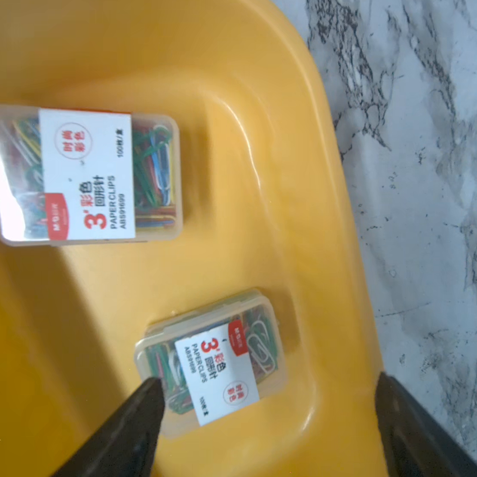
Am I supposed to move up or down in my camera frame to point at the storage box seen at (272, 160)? In the picture, up.
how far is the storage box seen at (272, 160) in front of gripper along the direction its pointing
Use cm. Looks like 8.5 centimeters.
